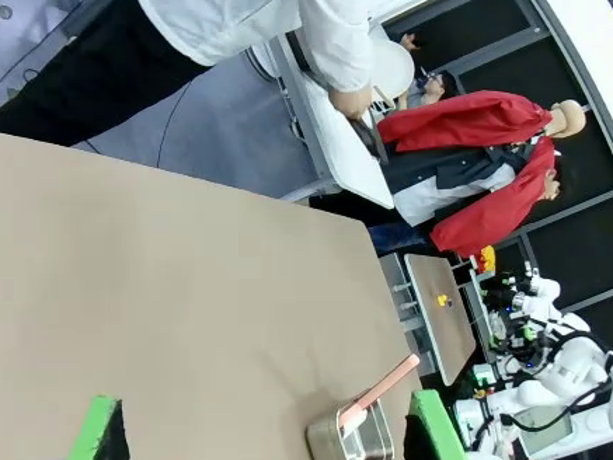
1. What's the depth of the spot at pixel [575, 80] in this frame? Measure in meters.
4.02
2. Can you tell how far the spot at pixel [574, 283] is from the camera? Measure in meters.
4.00
3. Of the spot at pixel [376, 359] and the spot at pixel [61, 379], is the latter farther from the camera? Yes or no?
no
4. What's the distance from my viewpoint to the spot at pixel [237, 260]? Measure in meters.
0.68
